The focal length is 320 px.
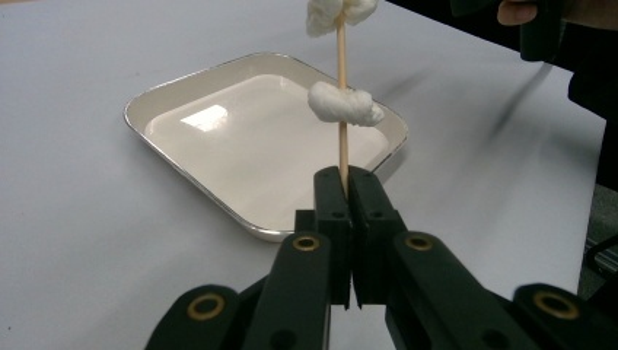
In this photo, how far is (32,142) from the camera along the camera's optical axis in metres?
0.189

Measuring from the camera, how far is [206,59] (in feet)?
0.955

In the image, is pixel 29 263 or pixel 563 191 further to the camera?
pixel 563 191

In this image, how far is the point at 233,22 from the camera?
1.179ft

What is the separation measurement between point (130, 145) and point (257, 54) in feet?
0.426

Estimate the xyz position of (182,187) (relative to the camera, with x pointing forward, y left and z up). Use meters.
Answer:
(0.183, 0.073, -0.007)

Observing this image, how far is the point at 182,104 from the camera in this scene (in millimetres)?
232

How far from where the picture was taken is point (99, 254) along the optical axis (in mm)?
147

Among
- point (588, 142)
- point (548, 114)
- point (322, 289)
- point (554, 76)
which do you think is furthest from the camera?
point (554, 76)

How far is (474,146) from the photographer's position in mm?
260

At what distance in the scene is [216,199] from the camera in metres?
0.158

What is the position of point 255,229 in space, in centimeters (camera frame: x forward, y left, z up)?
(14.9, 2.5, -2.6)

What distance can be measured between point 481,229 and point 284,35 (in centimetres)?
28.4

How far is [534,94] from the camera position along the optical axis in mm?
347

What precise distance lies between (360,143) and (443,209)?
0.241 ft

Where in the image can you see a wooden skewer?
[343, 146]

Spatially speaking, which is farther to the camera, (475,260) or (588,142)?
(588,142)

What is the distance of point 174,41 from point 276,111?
0.145m
